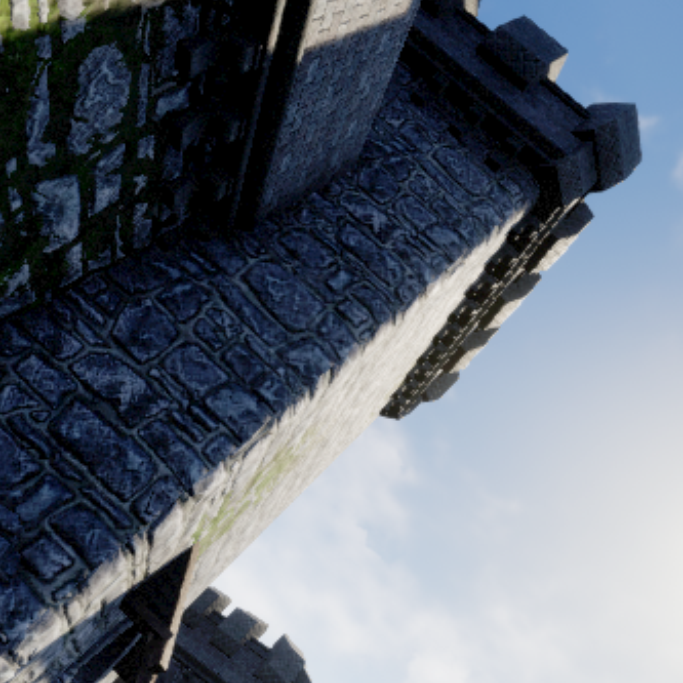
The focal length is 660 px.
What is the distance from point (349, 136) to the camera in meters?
10.5

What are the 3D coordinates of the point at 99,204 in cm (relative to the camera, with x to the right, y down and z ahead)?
(-269, -155, 792)

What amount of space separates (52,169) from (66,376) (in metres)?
2.41

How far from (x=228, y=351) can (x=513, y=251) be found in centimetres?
798

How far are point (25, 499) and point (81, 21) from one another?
465 cm

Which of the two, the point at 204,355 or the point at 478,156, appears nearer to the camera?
the point at 204,355

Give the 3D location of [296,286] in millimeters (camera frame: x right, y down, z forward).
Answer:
(-597, -803, 9768)

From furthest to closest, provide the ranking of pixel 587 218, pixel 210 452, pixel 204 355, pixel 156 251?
pixel 587 218 > pixel 156 251 > pixel 204 355 > pixel 210 452

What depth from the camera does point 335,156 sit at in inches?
417

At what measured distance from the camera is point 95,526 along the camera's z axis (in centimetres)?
725

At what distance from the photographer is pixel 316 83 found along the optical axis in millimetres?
8538

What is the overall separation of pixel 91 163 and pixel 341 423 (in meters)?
8.12

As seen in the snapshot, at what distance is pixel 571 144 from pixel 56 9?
10443 millimetres

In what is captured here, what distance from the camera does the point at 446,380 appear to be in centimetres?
2209

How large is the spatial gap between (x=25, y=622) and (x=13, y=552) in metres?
0.68

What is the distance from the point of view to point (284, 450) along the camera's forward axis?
34.5ft

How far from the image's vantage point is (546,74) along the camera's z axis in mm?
14246

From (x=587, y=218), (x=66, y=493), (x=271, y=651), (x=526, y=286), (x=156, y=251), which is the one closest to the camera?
(x=66, y=493)

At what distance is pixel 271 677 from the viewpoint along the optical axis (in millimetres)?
28816

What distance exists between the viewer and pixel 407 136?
1250 centimetres

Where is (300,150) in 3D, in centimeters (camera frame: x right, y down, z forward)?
(-52, -270, 953)

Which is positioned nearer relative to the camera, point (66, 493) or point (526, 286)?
point (66, 493)

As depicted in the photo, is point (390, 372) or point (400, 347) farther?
point (390, 372)
